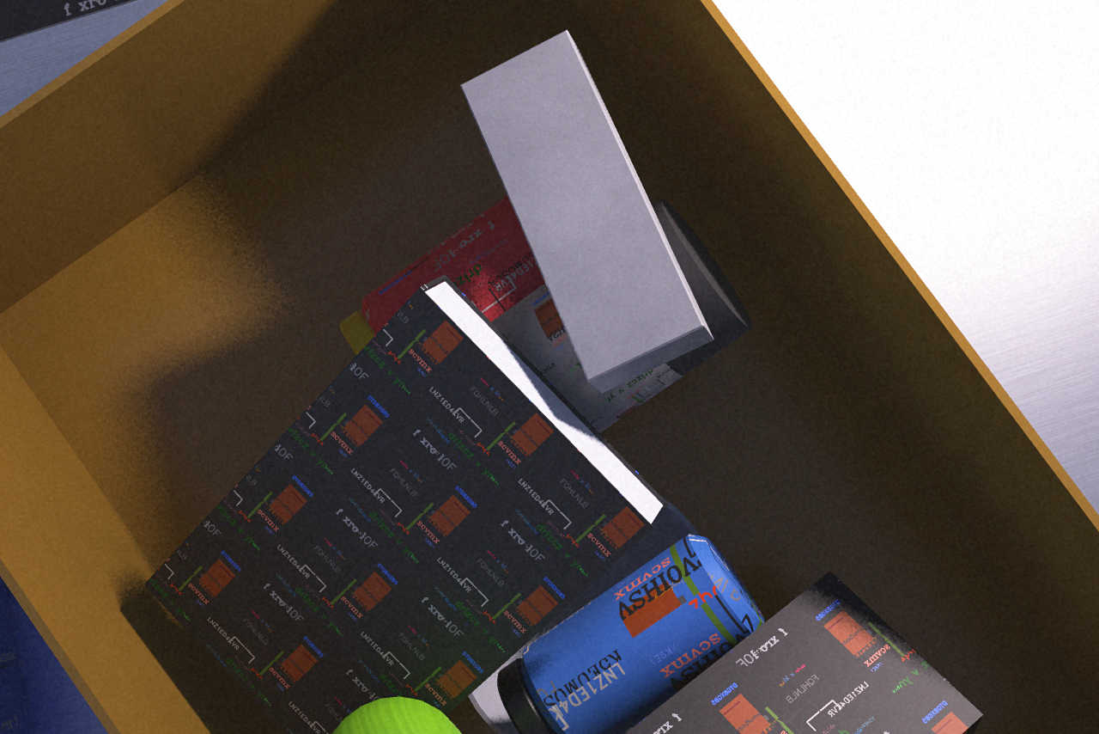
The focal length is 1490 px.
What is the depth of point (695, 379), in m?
0.868
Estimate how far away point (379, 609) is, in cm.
70.4
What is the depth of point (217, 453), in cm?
86.4
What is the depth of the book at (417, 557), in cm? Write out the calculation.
Actual size: about 14.8 cm
Edges: (290, 427), (513, 655)
Size in the image = sqrt((513 - 290)^2 + (655 - 427)^2) = 319 px
Depth = focal length * actual size / size in the image = 1490 * 14.8 / 319 = 69.1 cm
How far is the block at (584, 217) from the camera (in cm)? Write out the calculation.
Actual size: about 16.1 cm
Edges: (511, 59), (654, 367)
Size in the image = sqrt((654 - 511)^2 + (367 - 59)^2) = 340 px
Depth = focal length * actual size / size in the image = 1490 * 16.1 / 340 = 70.6 cm
